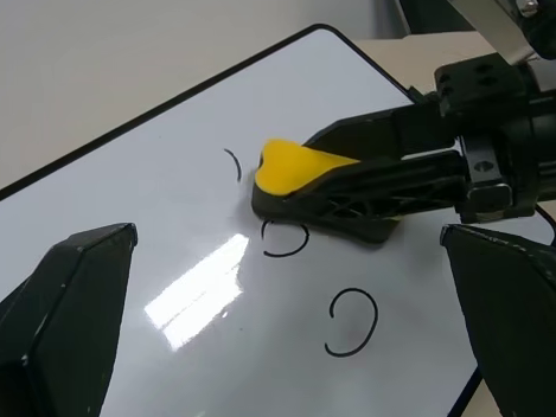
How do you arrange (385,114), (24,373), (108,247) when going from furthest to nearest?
(385,114)
(108,247)
(24,373)

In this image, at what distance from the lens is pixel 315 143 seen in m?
0.203

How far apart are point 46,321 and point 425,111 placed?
0.551ft

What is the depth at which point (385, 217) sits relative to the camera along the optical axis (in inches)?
7.57

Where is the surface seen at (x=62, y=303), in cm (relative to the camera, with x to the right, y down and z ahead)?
(-3.0, 1.3, 6.4)

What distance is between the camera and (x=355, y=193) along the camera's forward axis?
185 mm

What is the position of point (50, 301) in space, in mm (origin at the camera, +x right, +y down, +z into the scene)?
(-32, 13, 63)

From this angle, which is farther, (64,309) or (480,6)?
(480,6)

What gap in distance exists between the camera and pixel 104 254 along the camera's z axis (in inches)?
3.27

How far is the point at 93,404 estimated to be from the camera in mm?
79

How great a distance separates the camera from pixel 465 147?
0.584 ft

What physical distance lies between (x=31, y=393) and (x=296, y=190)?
0.465 ft

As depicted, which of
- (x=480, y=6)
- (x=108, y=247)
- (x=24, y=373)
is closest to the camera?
(x=24, y=373)

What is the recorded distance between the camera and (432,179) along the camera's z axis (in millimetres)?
178

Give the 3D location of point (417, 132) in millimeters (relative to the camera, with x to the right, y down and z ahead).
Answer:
(57, -31, 195)

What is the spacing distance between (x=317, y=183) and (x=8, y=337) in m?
0.142

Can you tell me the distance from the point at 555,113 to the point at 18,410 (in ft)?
0.586

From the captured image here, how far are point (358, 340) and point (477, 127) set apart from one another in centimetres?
9.8

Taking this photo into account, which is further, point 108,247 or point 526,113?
point 526,113

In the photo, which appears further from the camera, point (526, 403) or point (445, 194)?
point (445, 194)

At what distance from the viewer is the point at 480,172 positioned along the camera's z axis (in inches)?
6.79

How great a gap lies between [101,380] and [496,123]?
6.11 inches

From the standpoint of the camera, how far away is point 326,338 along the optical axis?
200mm
